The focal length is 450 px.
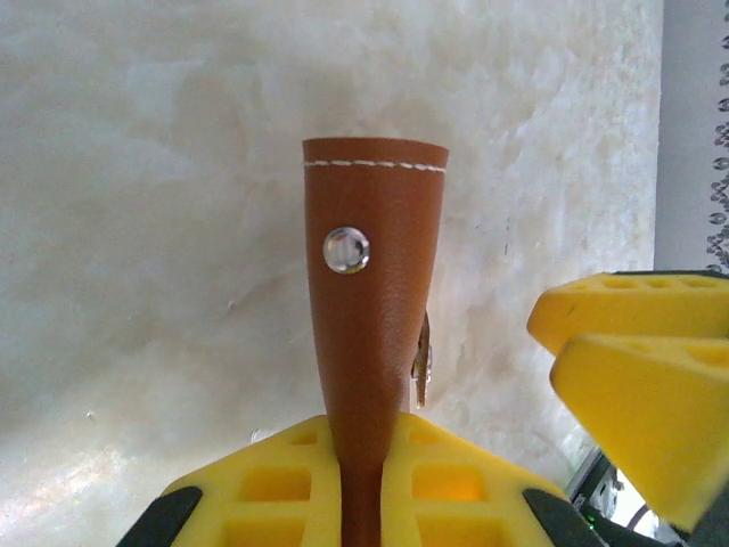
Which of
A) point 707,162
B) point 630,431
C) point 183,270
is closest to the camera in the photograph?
point 630,431

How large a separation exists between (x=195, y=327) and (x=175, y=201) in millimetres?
35

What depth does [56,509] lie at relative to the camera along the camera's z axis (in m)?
0.104

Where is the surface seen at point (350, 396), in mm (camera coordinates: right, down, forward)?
(-1, 18, 68)

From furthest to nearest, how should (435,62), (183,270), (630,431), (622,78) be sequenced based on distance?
(622,78)
(435,62)
(183,270)
(630,431)

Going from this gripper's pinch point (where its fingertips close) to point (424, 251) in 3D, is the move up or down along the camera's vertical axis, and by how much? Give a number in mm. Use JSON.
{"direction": "up", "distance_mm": 38}

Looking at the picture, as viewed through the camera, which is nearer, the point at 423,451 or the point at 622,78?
the point at 423,451

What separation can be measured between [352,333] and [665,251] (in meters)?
0.588

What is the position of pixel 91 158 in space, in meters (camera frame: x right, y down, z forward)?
(-0.061, -0.027, 0.102)

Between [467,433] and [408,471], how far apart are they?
181 millimetres

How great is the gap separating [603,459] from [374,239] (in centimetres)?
44.2

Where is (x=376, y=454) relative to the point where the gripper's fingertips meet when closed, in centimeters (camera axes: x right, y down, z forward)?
(0.2, -0.6, -2.3)

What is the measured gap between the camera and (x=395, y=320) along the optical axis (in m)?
0.067

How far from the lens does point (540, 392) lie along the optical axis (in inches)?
11.74

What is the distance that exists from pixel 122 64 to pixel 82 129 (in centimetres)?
1.9

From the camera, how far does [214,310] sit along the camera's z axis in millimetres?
127

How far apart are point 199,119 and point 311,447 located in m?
0.090

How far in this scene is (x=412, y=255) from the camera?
0.066 metres

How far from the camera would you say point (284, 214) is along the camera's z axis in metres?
0.141

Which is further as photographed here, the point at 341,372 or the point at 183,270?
the point at 183,270

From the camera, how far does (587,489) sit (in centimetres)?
37.9

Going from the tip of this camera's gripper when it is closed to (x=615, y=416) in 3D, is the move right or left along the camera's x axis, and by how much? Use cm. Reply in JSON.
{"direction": "right", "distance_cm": 5.7}

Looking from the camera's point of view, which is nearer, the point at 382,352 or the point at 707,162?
the point at 382,352

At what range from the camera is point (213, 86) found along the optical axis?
121 mm

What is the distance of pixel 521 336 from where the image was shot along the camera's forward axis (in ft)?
0.881

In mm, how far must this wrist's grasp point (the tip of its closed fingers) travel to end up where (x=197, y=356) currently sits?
57

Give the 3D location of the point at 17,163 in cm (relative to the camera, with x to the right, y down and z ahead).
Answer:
(-7.1, -2.4, 9.3)
